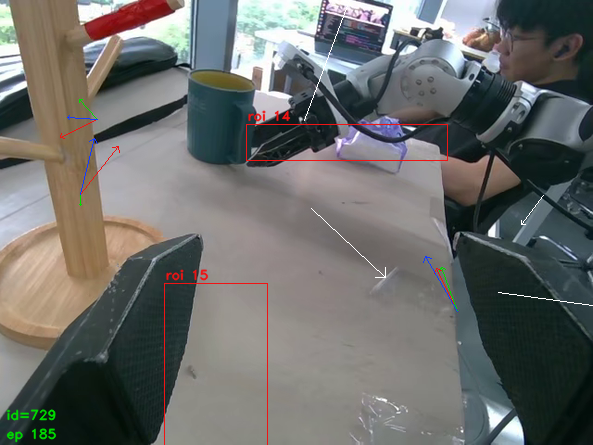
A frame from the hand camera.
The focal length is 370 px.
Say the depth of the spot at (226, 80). Looks like 447 mm.
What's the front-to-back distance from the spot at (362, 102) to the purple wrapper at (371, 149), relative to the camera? Approximately 146 mm.
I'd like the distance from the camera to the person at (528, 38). 738 mm from the camera.
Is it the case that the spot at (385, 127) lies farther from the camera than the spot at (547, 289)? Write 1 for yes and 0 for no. 1
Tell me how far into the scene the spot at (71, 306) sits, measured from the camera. The depth is 236 mm.
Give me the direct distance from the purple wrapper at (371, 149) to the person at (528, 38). Best guess: 497 mm.
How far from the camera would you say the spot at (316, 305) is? 301 mm from the camera.
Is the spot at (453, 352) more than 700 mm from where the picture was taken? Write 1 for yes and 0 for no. 0
